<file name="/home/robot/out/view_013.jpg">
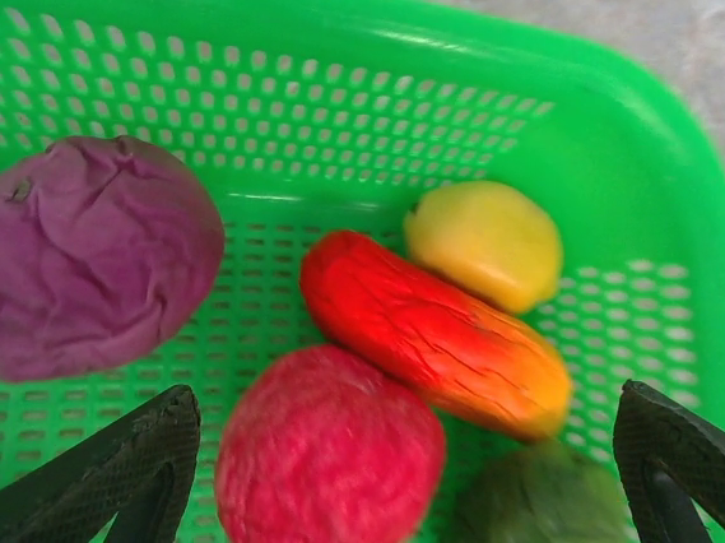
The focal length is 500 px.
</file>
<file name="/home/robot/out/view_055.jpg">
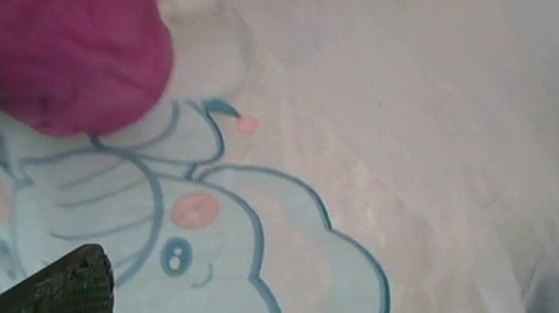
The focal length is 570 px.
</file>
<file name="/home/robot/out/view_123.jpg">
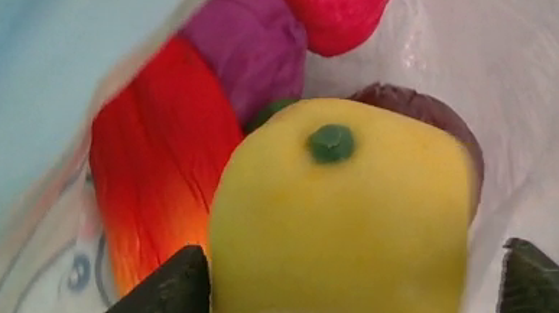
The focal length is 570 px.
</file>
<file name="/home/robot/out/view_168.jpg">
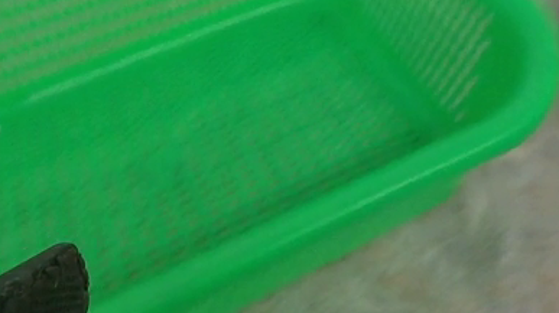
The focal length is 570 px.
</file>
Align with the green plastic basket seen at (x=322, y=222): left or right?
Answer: left
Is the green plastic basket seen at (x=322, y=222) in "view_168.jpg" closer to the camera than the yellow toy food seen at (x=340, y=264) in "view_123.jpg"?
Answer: no
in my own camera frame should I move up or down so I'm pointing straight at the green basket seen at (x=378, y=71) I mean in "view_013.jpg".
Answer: up
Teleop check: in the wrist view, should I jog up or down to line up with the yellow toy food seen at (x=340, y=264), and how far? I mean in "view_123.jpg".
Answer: 0.003 m up
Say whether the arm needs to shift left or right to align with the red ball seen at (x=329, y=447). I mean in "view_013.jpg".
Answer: left
